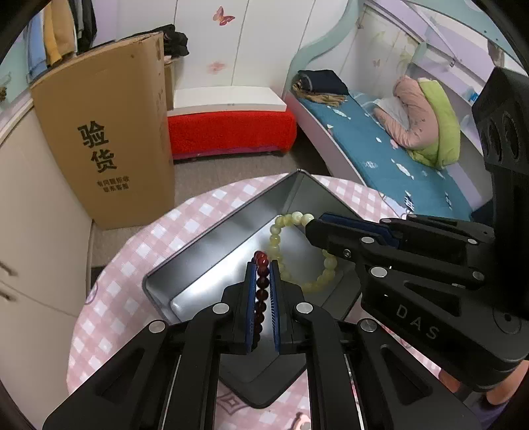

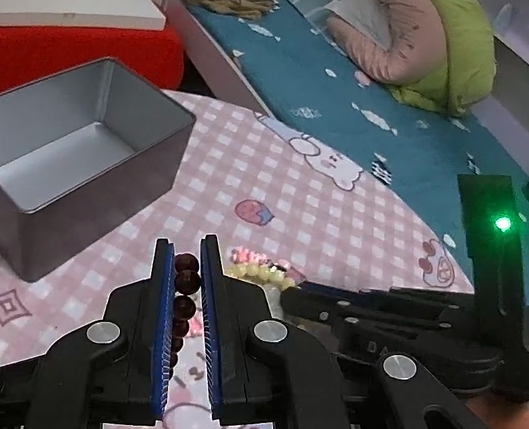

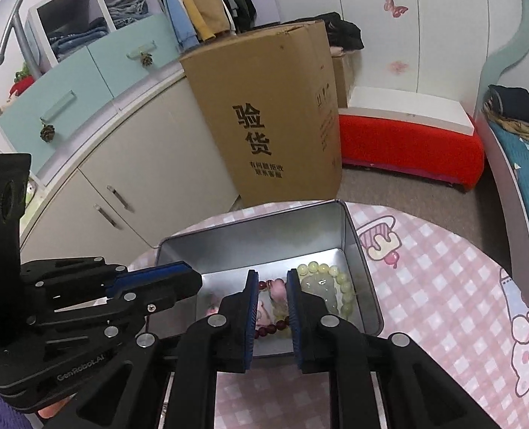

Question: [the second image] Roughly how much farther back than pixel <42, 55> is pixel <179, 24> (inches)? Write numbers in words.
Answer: thirteen inches

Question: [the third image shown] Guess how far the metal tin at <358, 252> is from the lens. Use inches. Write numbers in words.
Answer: five inches

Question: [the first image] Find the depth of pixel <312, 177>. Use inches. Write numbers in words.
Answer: six inches

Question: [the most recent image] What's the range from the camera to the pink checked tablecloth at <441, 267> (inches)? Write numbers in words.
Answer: six inches

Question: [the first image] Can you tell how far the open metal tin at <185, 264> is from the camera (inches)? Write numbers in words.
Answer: five inches

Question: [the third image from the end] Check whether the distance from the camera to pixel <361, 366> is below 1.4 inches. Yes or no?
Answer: no

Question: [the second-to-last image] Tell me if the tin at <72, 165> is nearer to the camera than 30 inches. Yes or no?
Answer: yes

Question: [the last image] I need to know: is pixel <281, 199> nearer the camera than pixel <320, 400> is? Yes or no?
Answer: no

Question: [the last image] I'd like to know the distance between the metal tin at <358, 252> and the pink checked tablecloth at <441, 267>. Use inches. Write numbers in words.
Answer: four inches

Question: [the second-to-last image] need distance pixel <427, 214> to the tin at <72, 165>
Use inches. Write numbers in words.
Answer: thirty-six inches

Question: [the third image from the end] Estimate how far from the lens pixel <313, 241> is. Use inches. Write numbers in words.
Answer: five inches

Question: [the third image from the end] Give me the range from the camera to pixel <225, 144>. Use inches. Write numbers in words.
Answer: forty-four inches

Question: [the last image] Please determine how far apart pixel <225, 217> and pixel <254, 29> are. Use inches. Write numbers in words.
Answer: forty-eight inches

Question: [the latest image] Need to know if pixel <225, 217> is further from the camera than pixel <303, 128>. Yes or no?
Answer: no

